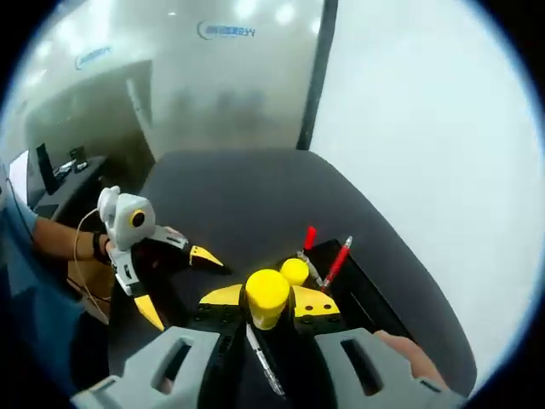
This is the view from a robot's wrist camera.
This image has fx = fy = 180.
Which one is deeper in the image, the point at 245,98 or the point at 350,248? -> The point at 245,98
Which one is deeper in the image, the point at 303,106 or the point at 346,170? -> The point at 303,106
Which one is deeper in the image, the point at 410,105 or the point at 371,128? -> The point at 371,128
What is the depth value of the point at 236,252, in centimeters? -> ~31.5 centimeters
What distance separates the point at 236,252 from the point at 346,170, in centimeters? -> ~51.5 centimeters
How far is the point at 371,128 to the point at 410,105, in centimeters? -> ~16.7 centimeters
